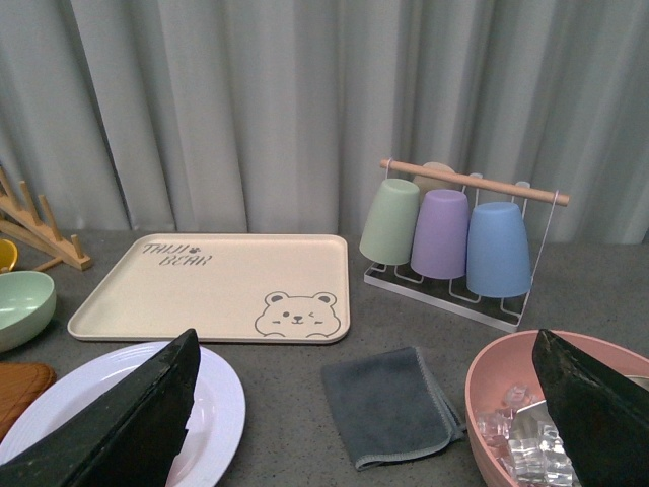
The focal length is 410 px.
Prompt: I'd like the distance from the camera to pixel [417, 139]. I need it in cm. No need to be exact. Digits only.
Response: 72

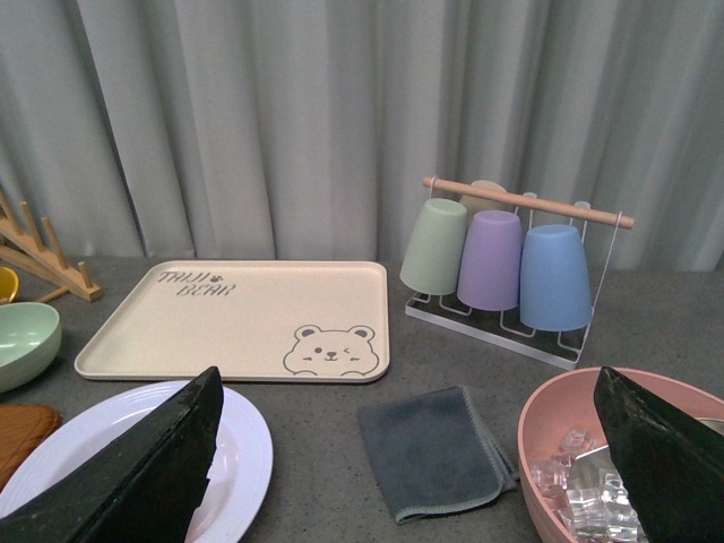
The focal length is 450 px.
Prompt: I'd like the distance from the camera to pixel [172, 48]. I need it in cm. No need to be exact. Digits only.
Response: 63

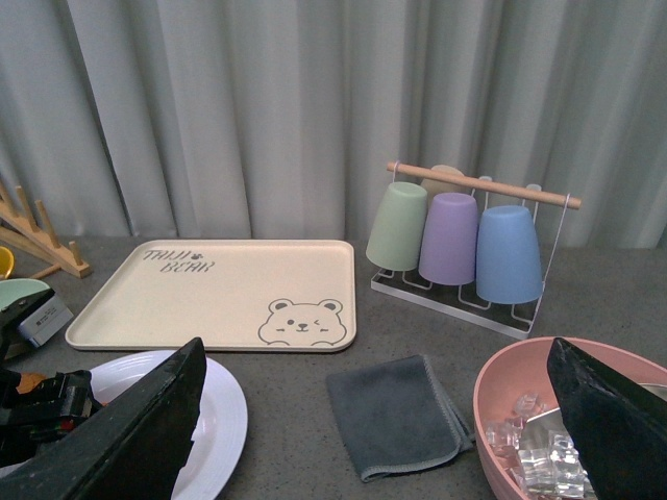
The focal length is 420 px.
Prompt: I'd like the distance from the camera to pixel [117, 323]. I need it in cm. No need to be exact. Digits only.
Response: 58

